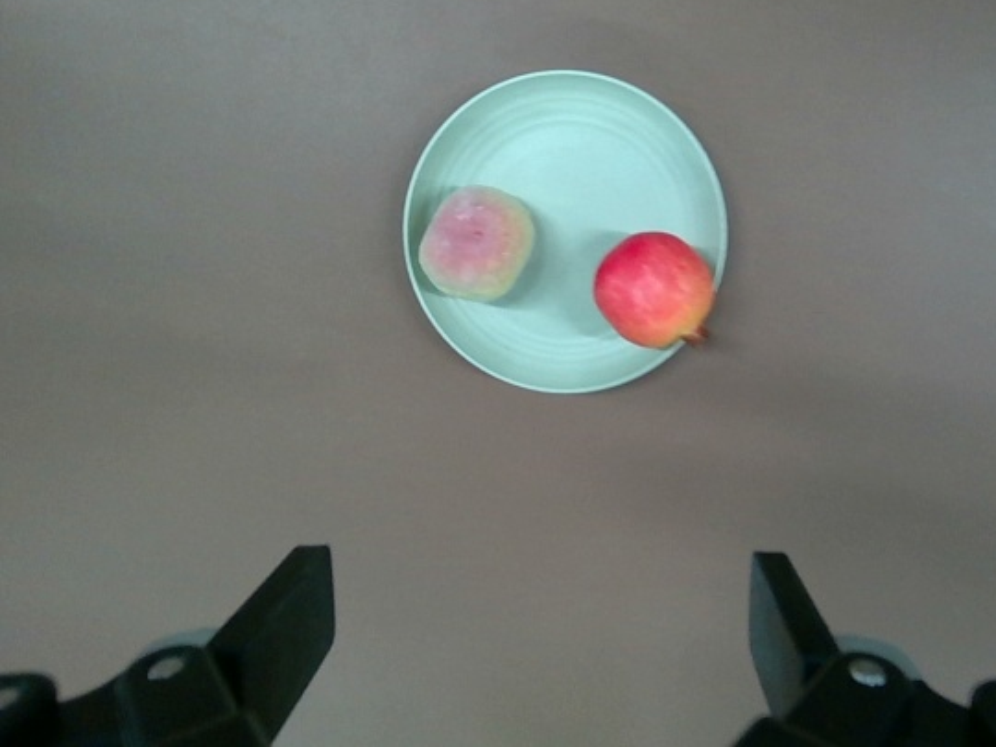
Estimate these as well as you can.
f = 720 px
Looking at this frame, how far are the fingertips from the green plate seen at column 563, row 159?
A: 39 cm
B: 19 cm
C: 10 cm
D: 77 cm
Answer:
A
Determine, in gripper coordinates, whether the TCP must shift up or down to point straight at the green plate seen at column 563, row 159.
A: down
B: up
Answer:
B
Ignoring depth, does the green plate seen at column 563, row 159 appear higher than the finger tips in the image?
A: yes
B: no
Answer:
A
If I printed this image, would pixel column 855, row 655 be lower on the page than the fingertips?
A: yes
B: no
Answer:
A
